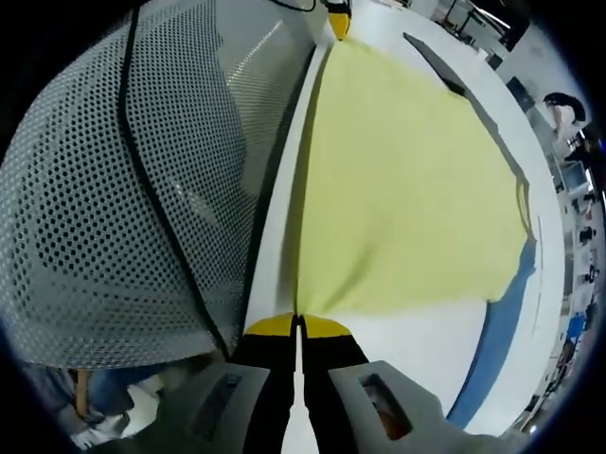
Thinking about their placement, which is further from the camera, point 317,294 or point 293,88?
point 293,88

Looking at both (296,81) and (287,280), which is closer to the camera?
(287,280)

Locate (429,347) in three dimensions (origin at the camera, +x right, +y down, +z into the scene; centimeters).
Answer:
(12.0, 11.1, 13.1)

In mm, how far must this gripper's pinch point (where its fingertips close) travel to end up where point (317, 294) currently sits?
10

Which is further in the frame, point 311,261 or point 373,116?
point 373,116

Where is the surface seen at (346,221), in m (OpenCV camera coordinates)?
(0.035, -0.004, 0.146)

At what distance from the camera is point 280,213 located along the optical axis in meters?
0.149

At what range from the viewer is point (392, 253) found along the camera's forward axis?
14.3 cm

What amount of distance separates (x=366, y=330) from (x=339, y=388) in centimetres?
9.7

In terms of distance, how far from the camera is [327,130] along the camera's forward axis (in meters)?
0.166

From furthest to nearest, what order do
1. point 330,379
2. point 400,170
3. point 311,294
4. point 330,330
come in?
point 400,170, point 311,294, point 330,330, point 330,379

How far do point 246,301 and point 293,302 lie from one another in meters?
0.035

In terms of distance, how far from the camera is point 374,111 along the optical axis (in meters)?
0.178

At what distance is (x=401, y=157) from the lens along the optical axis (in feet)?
0.545

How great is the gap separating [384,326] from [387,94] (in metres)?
0.252

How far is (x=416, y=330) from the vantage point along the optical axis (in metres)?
0.133

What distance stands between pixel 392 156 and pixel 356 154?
38 mm

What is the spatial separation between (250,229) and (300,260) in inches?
1.74

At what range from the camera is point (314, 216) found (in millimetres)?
147

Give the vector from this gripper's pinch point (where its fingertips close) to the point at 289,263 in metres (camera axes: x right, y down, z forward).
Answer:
(-0.018, -0.030, 0.014)

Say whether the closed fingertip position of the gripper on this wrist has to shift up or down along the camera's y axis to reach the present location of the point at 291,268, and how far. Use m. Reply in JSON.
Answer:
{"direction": "up", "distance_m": 0.027}

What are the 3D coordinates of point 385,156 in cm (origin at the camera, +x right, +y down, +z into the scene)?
(8.0, -6.5, 16.4)

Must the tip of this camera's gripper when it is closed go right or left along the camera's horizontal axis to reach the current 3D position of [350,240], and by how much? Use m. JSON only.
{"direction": "right", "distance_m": 0.026}

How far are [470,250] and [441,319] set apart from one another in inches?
3.12

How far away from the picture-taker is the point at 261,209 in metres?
0.154

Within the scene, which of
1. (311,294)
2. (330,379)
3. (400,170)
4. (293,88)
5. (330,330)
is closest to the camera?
(330,379)

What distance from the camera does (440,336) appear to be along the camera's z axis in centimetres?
13.4
